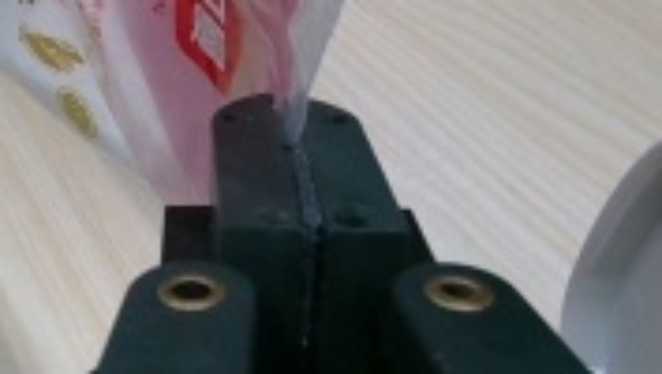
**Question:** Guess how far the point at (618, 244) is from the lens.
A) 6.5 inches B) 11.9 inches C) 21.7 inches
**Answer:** A

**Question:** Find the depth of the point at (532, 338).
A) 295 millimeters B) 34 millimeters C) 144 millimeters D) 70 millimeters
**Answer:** D

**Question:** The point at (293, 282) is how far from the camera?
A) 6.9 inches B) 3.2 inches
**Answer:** B

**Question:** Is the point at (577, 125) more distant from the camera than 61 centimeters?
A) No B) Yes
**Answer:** A

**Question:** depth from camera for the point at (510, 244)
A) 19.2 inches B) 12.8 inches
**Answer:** B

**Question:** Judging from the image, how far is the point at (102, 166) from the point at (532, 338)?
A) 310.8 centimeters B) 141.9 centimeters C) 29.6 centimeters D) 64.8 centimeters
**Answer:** C

